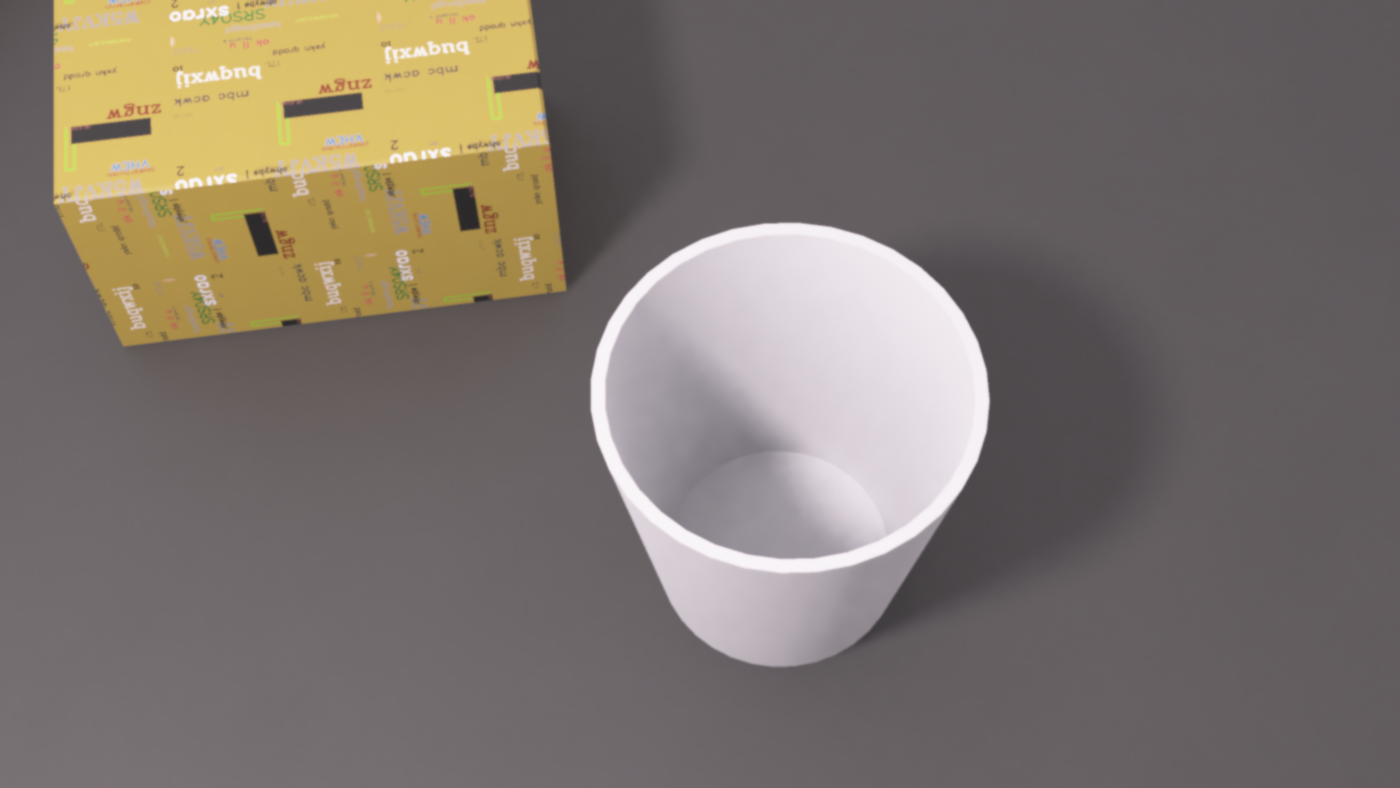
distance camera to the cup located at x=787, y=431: 0.558 metres
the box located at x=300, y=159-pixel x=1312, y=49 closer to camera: the box located at x=300, y=159
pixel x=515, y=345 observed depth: 0.585 metres
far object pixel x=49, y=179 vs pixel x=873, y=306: pixel x=49, y=179
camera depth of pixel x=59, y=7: 0.551 metres
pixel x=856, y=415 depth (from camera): 0.541 metres
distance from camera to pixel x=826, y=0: 0.642 metres
